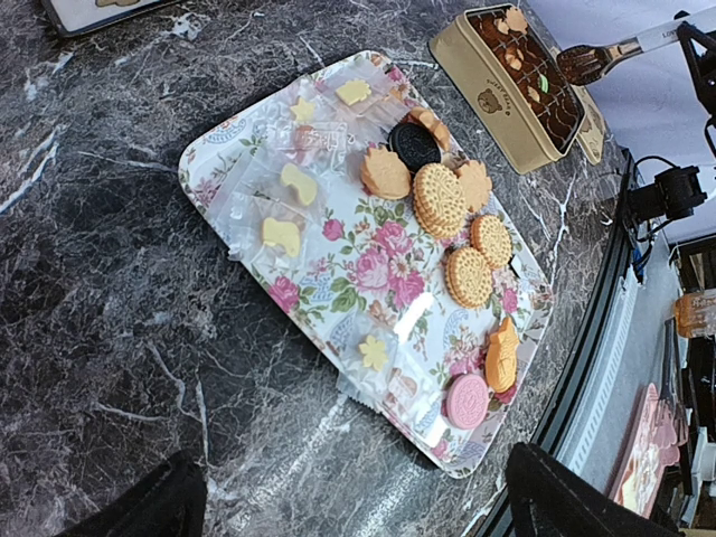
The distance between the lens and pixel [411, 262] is 0.273 m.
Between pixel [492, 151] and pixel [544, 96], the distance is 0.110 m.
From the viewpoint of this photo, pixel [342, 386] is 0.215 m away.
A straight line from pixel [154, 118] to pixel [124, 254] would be 0.087 m long.
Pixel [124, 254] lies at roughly 0.182 m from the camera.
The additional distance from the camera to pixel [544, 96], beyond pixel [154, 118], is 0.172 m.
